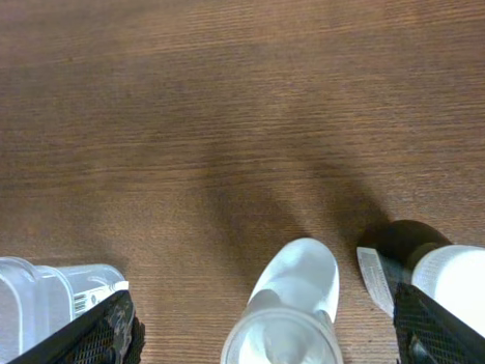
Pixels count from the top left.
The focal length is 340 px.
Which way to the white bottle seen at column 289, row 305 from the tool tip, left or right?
Right.
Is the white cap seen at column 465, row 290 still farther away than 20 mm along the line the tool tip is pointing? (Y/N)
N.
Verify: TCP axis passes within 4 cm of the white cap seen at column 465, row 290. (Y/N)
N.
